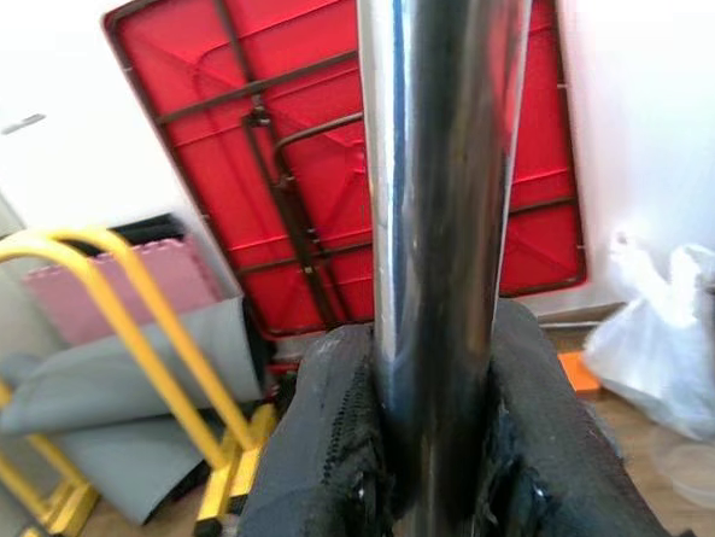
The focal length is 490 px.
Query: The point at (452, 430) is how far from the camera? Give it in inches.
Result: Roughly 2.7 inches
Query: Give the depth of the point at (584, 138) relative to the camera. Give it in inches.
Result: Roughly 40.9 inches
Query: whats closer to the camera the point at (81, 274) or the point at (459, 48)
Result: The point at (459, 48)
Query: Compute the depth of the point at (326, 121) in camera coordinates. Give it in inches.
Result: Roughly 40.8 inches
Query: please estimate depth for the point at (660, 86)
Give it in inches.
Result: Roughly 38.0 inches
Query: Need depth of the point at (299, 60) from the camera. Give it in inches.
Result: Roughly 38.9 inches
